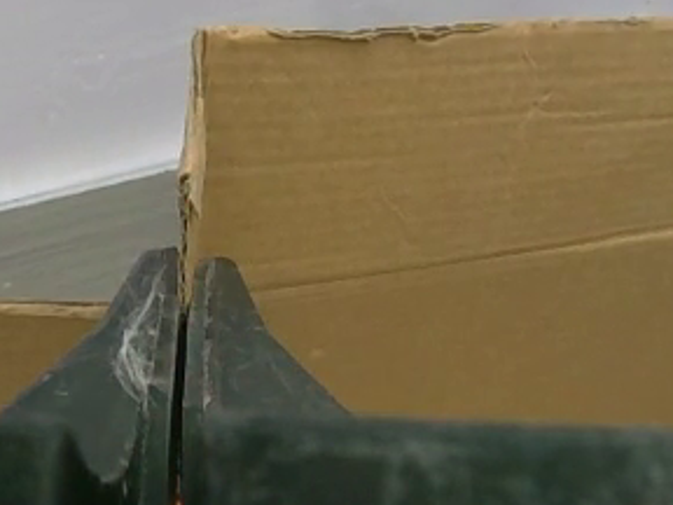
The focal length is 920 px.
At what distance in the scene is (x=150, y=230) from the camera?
1.931 ft

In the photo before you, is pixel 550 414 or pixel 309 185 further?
pixel 550 414

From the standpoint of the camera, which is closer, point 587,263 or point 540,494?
point 540,494

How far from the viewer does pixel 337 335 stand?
0.21 m

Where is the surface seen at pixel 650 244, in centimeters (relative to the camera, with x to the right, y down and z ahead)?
(7.7, -0.3, 24.2)

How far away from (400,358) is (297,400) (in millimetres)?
139

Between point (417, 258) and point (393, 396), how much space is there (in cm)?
4.5

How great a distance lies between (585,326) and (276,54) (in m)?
0.13

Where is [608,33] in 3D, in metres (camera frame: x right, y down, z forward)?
(0.054, -0.044, 0.191)

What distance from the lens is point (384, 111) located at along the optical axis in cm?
17.7

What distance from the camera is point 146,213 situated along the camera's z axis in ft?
1.97

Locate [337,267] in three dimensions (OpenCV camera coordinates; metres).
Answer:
(0.000, 0.003, 0.198)

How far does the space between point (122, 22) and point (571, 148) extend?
43.5 centimetres

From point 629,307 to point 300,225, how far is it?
4.38 inches

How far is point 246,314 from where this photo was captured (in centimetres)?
12.1

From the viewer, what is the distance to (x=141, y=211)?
0.60 meters

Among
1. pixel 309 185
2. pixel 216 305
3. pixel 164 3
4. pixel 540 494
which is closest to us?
pixel 540 494

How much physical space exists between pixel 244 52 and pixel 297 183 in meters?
0.03

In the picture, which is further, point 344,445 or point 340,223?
point 340,223

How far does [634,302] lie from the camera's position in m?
0.26

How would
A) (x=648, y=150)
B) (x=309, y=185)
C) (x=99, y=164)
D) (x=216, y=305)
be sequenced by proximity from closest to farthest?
(x=216, y=305) → (x=309, y=185) → (x=648, y=150) → (x=99, y=164)

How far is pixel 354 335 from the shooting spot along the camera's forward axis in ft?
0.70

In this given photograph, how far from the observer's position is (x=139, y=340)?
0.10 meters
